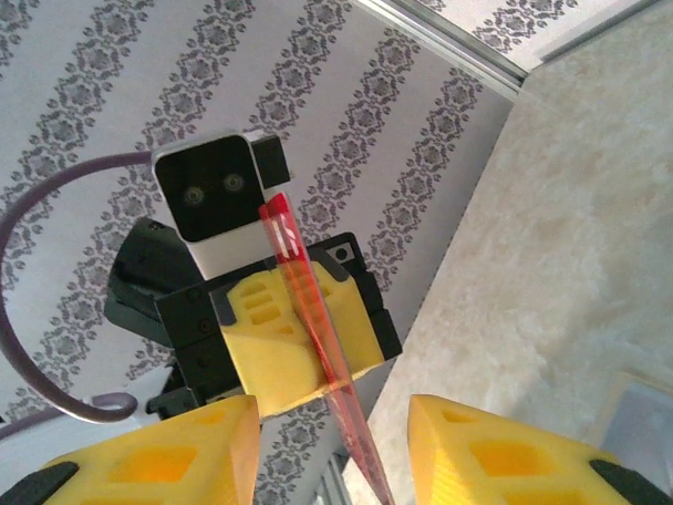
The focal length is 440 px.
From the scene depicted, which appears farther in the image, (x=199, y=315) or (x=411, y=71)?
(x=411, y=71)

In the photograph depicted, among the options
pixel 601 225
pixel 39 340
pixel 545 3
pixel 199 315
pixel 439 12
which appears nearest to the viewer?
pixel 199 315

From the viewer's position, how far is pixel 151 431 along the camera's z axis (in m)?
0.07

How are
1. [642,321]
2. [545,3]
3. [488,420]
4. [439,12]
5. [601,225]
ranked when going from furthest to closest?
[439,12]
[545,3]
[601,225]
[642,321]
[488,420]

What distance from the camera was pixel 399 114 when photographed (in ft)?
2.46

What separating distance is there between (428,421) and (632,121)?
1.600 feet

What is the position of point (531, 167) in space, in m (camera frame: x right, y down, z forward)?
(0.258, -0.112, 0.575)

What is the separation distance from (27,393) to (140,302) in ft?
1.83

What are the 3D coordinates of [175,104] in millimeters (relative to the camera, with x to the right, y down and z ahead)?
(-250, -230, 670)

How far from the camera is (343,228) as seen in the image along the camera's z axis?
740 millimetres

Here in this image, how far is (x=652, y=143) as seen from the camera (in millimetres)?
402

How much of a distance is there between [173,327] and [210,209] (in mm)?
54

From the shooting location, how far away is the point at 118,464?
0.06m

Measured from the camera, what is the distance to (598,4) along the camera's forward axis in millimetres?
558

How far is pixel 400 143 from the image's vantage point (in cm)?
75.2

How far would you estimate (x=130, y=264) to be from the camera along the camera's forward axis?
0.25 meters

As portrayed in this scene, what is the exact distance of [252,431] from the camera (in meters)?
0.09

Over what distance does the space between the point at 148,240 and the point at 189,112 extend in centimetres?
47.9

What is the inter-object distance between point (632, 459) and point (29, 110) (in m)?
0.81

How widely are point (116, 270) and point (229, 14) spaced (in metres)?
0.58

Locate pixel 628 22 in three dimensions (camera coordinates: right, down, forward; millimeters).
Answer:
(350, -276, 521)

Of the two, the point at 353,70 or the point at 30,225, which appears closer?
the point at 30,225

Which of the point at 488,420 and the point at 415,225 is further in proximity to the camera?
the point at 415,225
